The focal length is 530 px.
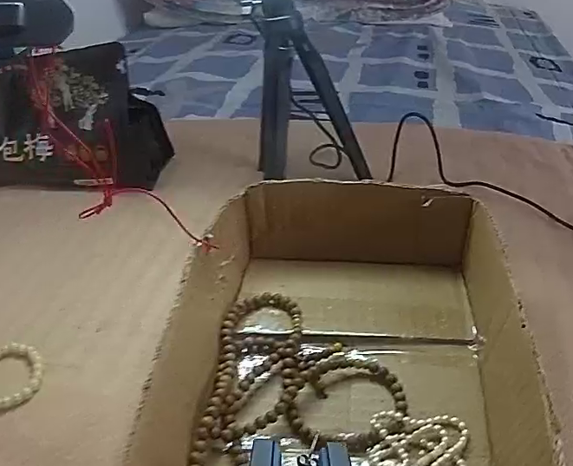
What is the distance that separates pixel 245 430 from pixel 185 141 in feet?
1.295

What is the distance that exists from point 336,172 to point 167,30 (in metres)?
0.833

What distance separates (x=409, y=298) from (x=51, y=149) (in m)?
0.385

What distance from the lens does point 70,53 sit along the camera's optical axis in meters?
0.449

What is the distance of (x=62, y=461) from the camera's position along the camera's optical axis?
0.261m

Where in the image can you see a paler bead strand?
(425,449)

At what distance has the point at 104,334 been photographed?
344 millimetres

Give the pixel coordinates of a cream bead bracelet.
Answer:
[6, 376]

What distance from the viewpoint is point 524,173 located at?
0.491 metres

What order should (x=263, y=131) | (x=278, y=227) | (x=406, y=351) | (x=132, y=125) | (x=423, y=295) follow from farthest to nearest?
(x=132, y=125) → (x=263, y=131) → (x=278, y=227) → (x=423, y=295) → (x=406, y=351)

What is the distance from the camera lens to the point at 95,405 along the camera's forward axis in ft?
0.963

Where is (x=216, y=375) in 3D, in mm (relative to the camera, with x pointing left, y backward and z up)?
(40, -294, -80)

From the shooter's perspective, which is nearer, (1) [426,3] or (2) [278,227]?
(2) [278,227]

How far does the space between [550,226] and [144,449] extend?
0.372m

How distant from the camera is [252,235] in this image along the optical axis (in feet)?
1.252

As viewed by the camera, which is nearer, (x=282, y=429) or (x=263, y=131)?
(x=282, y=429)

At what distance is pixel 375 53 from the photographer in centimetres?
89.7

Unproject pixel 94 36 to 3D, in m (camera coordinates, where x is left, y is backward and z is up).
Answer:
(0.431, -1.103, 0.458)

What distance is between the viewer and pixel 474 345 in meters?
0.307
